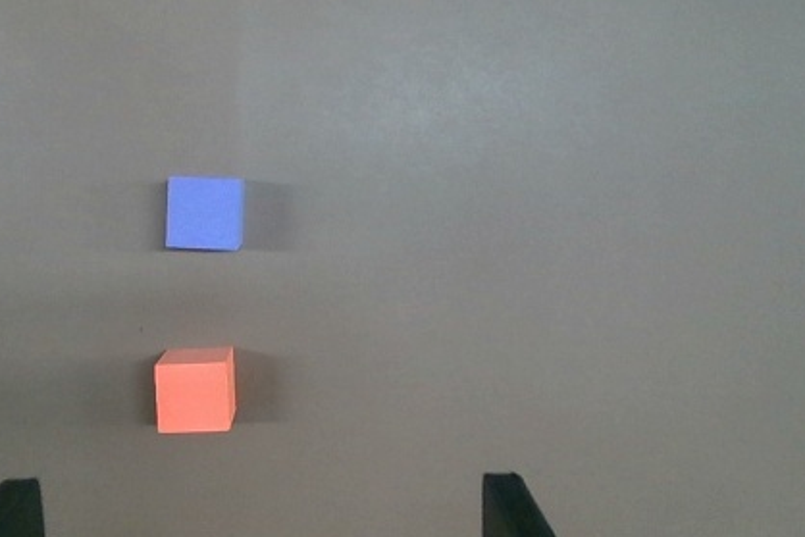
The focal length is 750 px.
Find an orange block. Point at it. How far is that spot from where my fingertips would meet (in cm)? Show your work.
Where the fingertips would meet: at (263, 487), depth ≈ 16.4 cm
Orange block: at (195, 378), depth ≈ 64.4 cm
Forward = object depth − fingertip depth = 64.4 − 16.4 = 48.0 cm
Right of the fingertips ≈ -9.1 cm
Down from the fingertips ≈ 8.0 cm
Distance = √(forward² + right² + down²) = √(48.0² + (-9.1)² + 8.0²) = 49.5 cm
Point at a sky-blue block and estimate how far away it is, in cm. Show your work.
Position in the image: (203, 204)
Edges: (168, 214), (241, 214)
Size in pixels = 241 − 168 = 73 px
Actual size ≈ 6.2 cm
Depth = focal length × actual size ÷ size in pixels = 750 × 6.2 ÷ 73 = 63.7 cm
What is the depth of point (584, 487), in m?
0.716
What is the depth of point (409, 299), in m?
0.701
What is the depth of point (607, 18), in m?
0.682
